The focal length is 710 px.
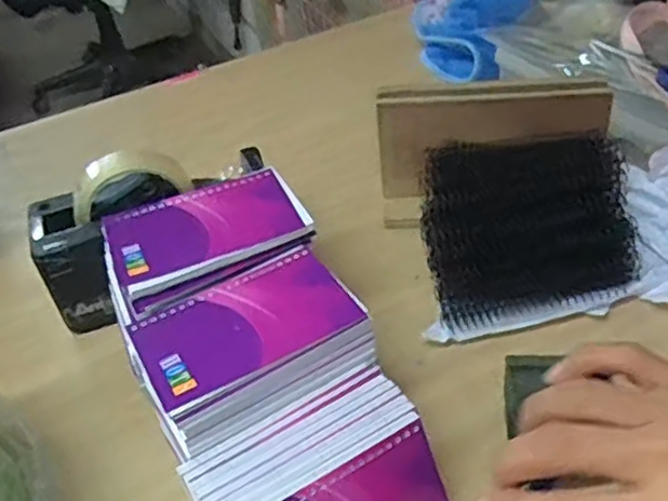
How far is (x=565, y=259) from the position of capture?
22.90 inches

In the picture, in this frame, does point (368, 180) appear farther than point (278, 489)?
Yes

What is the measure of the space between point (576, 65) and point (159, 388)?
0.545 m

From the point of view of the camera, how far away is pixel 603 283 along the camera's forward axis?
0.570 metres

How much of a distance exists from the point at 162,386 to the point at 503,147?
0.363m

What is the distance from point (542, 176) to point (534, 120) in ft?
0.159

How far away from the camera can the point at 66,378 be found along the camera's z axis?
58.9 centimetres

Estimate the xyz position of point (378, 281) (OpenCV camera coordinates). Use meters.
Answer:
(0.038, 0.026, 0.607)

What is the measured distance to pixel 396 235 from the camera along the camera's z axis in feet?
2.134

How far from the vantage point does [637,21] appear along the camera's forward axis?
784 mm

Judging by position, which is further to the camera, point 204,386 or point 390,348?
point 390,348

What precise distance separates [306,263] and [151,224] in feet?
0.402

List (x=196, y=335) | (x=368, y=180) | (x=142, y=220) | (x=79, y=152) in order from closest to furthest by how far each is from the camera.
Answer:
(x=196, y=335)
(x=142, y=220)
(x=368, y=180)
(x=79, y=152)

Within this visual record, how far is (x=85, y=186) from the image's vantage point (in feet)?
1.906

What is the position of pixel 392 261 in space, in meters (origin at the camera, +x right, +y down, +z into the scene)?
(0.052, 0.010, 0.625)

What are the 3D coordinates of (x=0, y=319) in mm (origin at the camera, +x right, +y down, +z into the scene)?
(-300, 62, 637)

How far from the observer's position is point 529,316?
0.561 m

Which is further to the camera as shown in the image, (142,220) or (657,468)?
(142,220)

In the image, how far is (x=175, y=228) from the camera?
50.4 centimetres

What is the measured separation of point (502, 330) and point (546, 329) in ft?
0.111

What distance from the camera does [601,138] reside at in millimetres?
602

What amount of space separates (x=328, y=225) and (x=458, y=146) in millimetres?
145

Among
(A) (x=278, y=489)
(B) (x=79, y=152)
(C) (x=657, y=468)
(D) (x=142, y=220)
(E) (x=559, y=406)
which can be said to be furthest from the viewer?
(B) (x=79, y=152)
